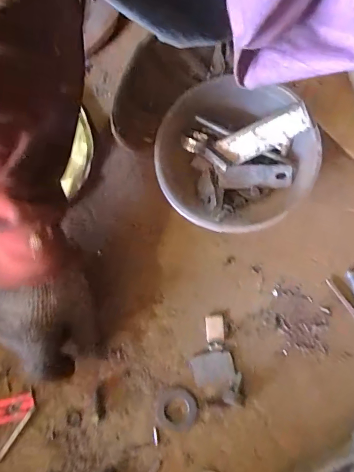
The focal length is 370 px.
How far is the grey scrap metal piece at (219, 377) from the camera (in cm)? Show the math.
Edges: (225, 350), (225, 403)
Physical span ≈ 6.0 cm
Apparent span = 403 - 350 = 53 px
Distance = focal length * physical span / apparent span = 370 * 6.0 / 53 = 41.9 cm
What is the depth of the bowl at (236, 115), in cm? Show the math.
Edges: (154, 154), (321, 154)
Physical span ≈ 19.3 cm
Apparent span = 321 - 154 = 167 px
Distance = focal length * physical span / apparent span = 370 * 19.3 / 167 = 42.8 cm
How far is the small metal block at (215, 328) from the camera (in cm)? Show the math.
Edges: (215, 314), (215, 341)
Physical span ≈ 3.1 cm
Apparent span = 341 - 314 = 27 px
Distance = focal length * physical span / apparent span = 370 * 3.1 / 27 = 42.5 cm
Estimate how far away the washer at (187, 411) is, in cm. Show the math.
Edges: (176, 386), (176, 431)
Physical span ≈ 5.0 cm
Apparent span = 431 - 386 = 45 px
Distance = focal length * physical span / apparent span = 370 * 5.0 / 45 = 41.1 cm
